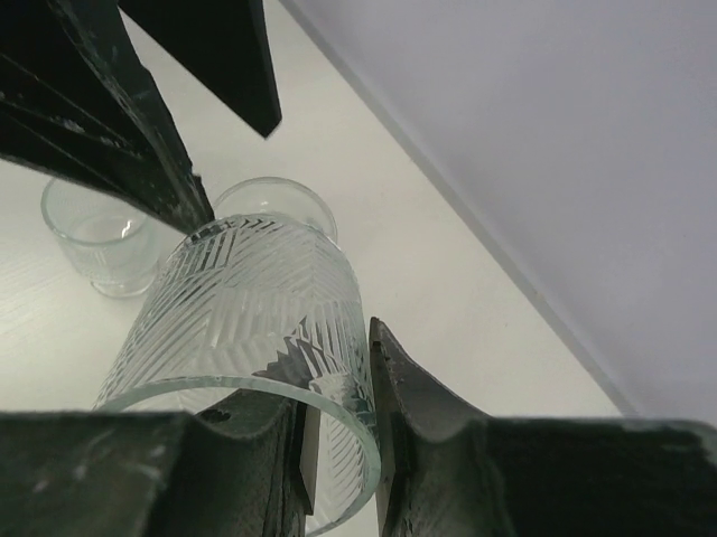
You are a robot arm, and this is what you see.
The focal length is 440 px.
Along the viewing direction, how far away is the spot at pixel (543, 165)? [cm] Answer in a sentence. The distance from the camera to the spot at pixel (543, 165) is 46.9cm.
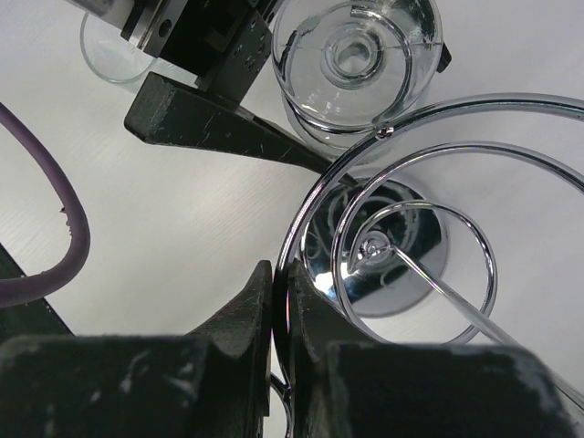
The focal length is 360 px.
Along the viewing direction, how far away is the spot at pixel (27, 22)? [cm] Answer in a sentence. The distance from the camera to the spot at pixel (27, 22) is 38.9cm.
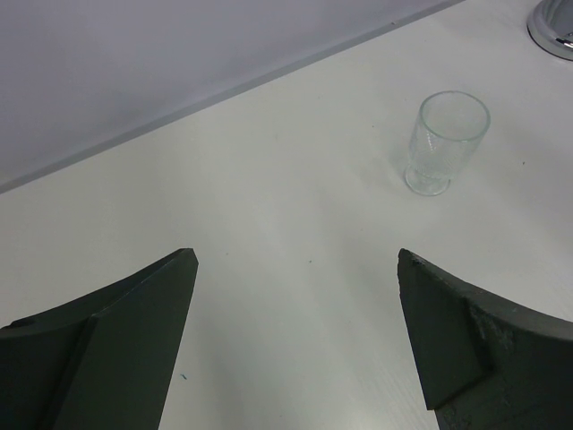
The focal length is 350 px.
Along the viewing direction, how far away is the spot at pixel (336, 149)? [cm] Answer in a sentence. The distance from the camera to the spot at pixel (336, 149) is 47.8cm.
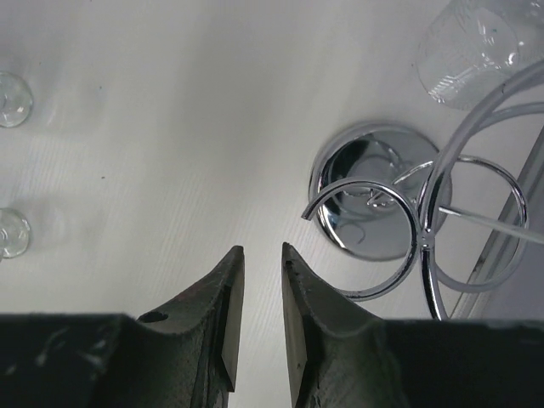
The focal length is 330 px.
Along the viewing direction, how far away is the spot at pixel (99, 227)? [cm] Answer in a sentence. The distance from the camera to the spot at pixel (99, 227) is 36.3cm.
